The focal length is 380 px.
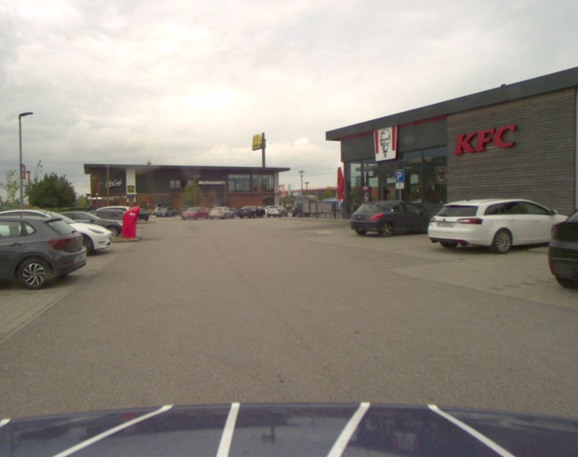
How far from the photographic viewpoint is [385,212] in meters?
16.3

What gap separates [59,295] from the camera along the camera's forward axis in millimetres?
7084

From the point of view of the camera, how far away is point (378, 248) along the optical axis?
13.7 metres

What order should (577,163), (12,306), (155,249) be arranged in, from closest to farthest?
(12,306) → (155,249) → (577,163)

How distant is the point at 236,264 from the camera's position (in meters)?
10.7

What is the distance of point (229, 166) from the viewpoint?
74680 mm

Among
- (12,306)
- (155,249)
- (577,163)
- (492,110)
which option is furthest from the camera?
(492,110)

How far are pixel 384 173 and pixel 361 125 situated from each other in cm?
370

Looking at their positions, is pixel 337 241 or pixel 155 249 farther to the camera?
pixel 337 241

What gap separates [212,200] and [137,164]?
644 inches

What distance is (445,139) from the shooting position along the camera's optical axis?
811 inches

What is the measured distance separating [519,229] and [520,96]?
27.6 ft

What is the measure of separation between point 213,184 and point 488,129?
6248 centimetres

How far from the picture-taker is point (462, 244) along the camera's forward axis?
11.0 m

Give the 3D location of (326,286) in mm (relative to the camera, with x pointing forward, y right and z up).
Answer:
(7892, 652, -1135)

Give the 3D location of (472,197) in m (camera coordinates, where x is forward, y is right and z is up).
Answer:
(19.46, 8.36, 1.49)

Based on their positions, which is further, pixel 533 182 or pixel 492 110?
pixel 492 110

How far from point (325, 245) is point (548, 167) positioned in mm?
9339

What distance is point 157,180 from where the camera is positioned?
2768 inches

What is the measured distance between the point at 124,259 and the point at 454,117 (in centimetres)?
1690

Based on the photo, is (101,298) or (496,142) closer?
(101,298)

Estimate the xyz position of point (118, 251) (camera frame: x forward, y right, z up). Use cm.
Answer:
(1383, -657, -87)

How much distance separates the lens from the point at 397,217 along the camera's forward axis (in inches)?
646
